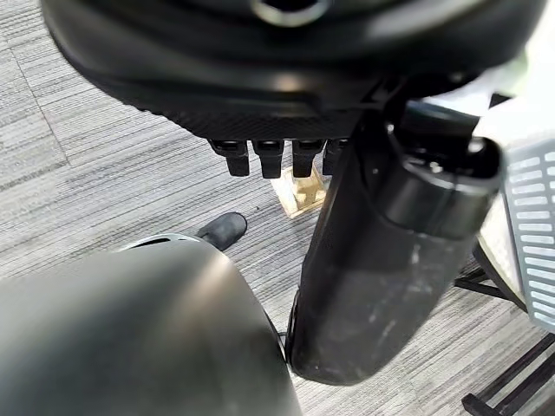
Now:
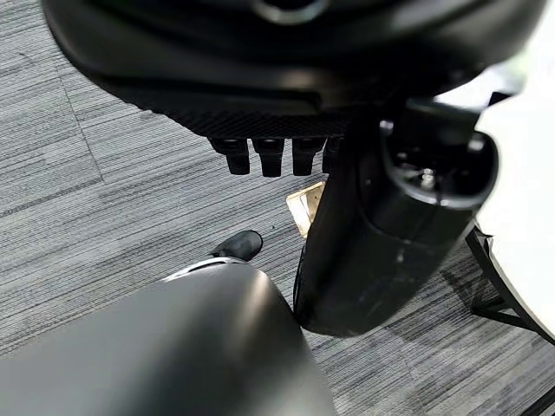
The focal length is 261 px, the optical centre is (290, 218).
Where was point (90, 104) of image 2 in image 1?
[48, 78]
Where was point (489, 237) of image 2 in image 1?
hidden
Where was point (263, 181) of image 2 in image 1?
hidden
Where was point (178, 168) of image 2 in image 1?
[151, 147]
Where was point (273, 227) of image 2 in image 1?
[257, 208]
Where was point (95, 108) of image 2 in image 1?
[54, 83]
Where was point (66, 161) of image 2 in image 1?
[26, 143]
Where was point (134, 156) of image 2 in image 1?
[102, 135]
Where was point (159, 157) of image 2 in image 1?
[129, 135]
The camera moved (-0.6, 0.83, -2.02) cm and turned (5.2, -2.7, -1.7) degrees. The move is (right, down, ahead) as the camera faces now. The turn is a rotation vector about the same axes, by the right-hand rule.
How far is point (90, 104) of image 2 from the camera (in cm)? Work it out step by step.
In image 1: (48, 78)
Lens distortion: small
With the camera's turn undone = (48, 78) rotated by (-5.2, 2.7, 1.7) degrees = (83, 106)
Parallax in x = 83 - 90 = -7 px, too small to triangulate
Estimated depth: about 57.1 cm
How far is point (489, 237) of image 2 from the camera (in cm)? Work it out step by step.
In image 1: hidden, so can't triangulate
Estimated depth: about 30.7 cm
